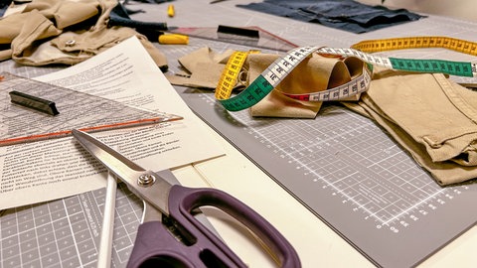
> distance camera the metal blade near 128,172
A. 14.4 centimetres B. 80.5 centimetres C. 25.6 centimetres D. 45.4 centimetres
D.
